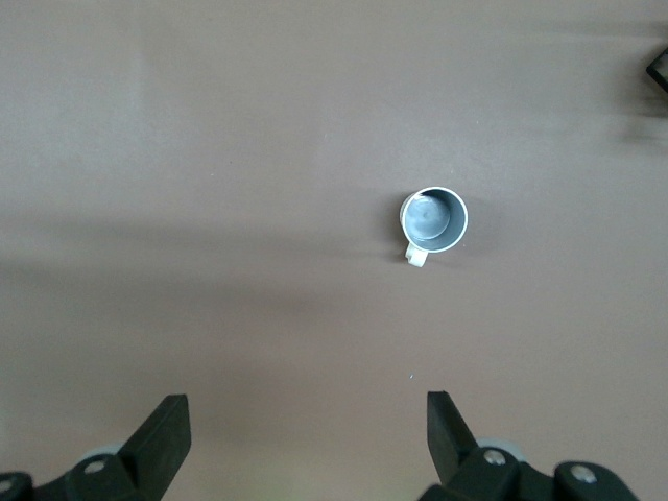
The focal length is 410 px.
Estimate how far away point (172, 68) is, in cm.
61.8
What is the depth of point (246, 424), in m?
0.691
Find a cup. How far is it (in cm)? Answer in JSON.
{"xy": [432, 214], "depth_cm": 60.7}
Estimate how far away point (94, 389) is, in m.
0.710
